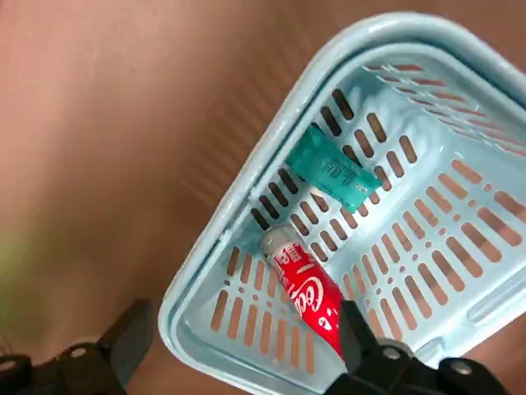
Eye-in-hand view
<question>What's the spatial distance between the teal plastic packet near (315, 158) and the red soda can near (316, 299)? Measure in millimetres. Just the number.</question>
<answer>151</answer>
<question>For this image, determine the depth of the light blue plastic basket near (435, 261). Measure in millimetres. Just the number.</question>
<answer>341</answer>
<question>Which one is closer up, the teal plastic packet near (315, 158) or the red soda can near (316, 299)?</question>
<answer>red soda can</answer>
